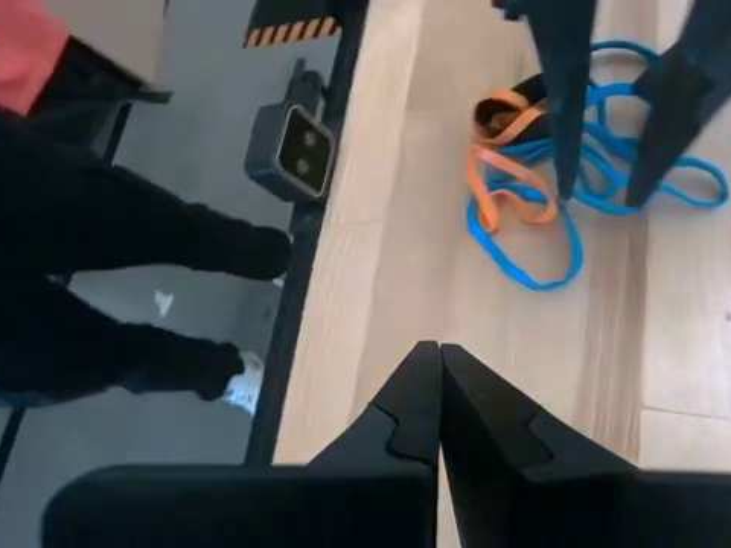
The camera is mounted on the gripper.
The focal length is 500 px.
Prompt: can u tell if the black strip at (x=308, y=213) is left or right of gripper
Response: left

Prompt: How much more must the gripper move forward for its fingers to be level with the black strip at (x=308, y=213), in mm?
Response: around 217 millimeters

